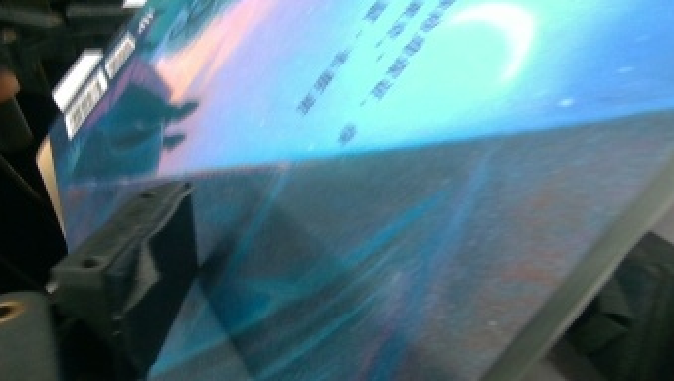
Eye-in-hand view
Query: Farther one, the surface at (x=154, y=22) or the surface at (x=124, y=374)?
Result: surface at (x=154, y=22)
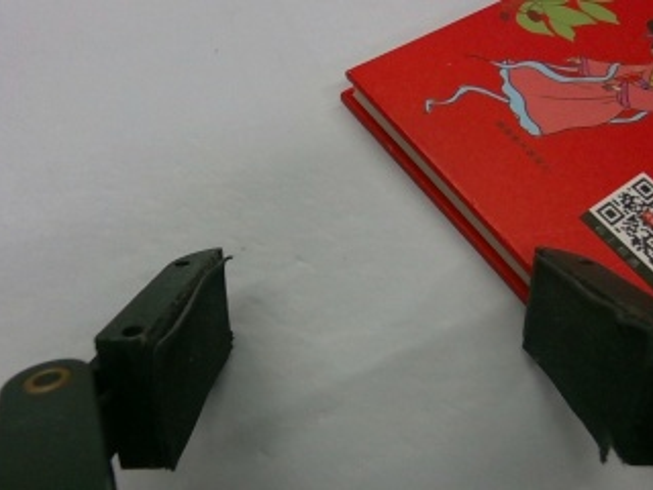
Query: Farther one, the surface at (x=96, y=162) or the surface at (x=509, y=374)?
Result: surface at (x=96, y=162)
